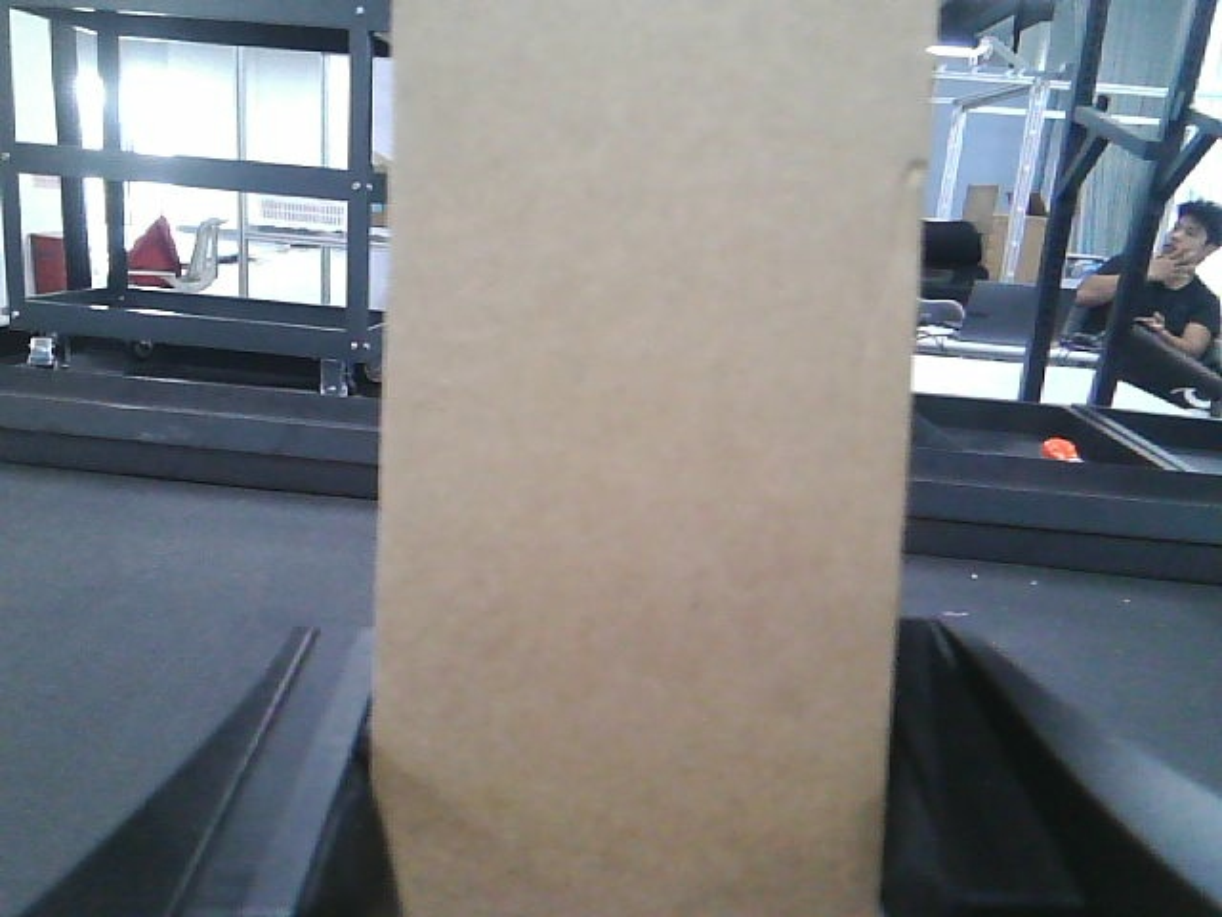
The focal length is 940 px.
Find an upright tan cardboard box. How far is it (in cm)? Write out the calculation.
Position in the image: (642, 459)
Edge pixels: (381, 449), (906, 466)
Apparent span = sqrt((906 - 381)^2 + (466 - 449)^2) = 525 px
Physical span: about 5.1 cm
Distance = focal length * physical span / apparent span = 940 * 5.1 / 525 = 9.1 cm
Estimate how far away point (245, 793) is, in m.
0.078
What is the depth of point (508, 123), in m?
0.090
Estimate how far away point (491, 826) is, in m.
0.094
